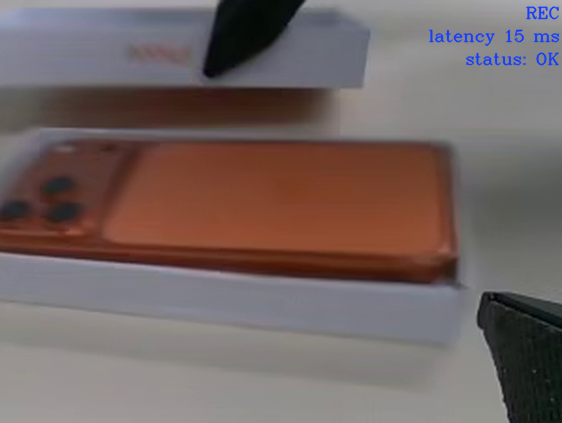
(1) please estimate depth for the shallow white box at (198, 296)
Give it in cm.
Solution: Around 22.7 centimetres.
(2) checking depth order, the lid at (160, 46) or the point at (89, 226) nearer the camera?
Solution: The point at (89, 226).
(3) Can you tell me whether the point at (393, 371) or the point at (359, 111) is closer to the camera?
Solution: The point at (393, 371).
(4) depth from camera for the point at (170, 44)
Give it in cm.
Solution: Around 32.0 centimetres.
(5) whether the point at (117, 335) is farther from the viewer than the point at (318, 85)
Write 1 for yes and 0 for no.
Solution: 0
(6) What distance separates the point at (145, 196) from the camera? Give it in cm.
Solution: Around 25.1 centimetres.
